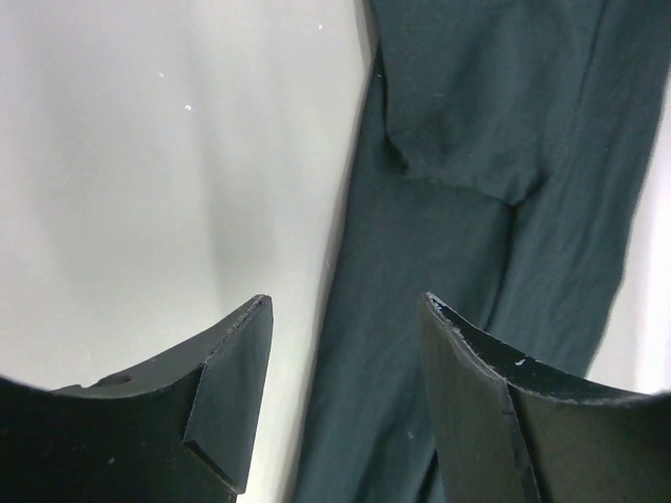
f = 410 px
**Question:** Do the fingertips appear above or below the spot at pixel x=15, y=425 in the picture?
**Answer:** Above.

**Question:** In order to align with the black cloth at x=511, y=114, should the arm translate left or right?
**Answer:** Right.

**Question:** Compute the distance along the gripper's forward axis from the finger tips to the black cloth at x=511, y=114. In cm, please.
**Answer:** 14.3 cm.

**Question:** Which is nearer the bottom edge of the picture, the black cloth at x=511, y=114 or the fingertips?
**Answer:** The fingertips.

